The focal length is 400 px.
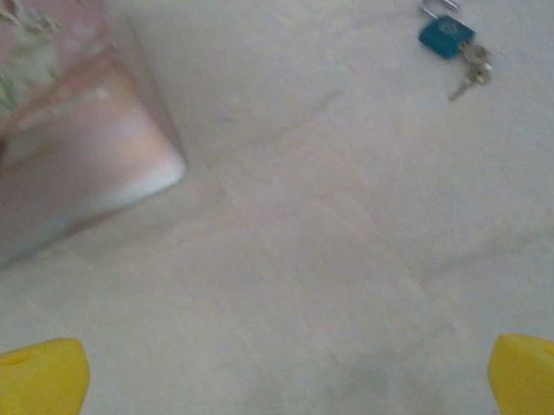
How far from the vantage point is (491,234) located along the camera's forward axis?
0.654ft

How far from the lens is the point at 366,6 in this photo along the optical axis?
0.915ft

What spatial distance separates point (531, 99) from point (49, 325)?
0.30 metres

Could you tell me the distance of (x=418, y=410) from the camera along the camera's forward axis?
17.3 cm

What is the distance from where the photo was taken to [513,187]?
20.8cm

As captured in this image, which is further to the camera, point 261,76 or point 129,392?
point 261,76

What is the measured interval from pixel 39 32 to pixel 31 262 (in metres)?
0.13

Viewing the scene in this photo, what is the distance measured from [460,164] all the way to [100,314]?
0.21 meters

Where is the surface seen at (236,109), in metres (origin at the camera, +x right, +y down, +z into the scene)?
(-0.026, -0.064, 0.260)

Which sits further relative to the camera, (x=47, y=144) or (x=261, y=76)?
(x=261, y=76)

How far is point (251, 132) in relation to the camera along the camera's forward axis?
25.1 cm

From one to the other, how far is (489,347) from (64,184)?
0.716ft

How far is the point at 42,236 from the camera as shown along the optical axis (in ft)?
0.75

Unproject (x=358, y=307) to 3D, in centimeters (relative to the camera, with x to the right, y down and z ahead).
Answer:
(4.0, 4.9, 19.6)

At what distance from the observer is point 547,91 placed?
227 millimetres

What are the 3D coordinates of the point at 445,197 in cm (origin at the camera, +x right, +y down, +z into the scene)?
(9.0, -0.5, 21.2)

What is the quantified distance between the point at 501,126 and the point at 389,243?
0.10 metres

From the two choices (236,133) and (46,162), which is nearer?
(46,162)

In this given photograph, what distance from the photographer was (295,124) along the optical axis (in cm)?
24.7

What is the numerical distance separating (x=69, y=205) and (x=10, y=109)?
6.2cm

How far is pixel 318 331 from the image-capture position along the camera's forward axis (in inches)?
7.65
